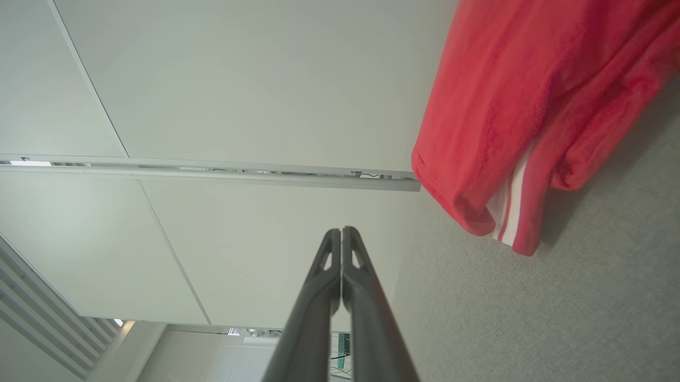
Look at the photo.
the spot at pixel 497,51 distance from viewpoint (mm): 186
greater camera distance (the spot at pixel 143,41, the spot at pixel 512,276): spot at pixel 143,41
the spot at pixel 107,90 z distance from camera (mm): 522
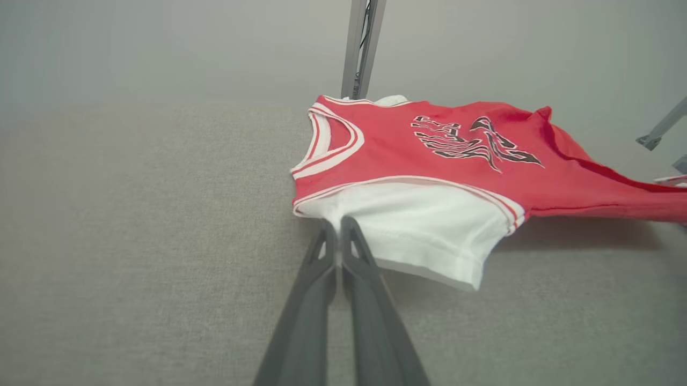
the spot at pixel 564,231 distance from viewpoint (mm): 267
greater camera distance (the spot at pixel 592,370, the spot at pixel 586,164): spot at pixel 586,164
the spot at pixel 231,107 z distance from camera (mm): 373
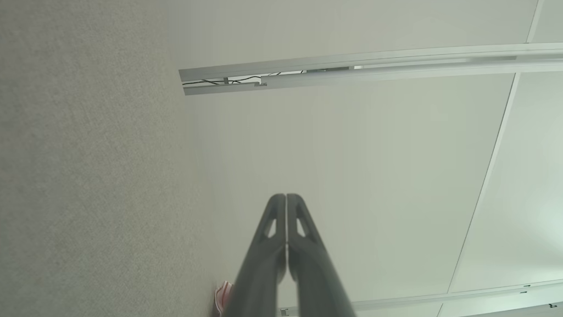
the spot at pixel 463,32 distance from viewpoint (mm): 583
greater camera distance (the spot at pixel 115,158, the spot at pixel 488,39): spot at pixel 488,39
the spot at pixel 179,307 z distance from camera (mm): 329
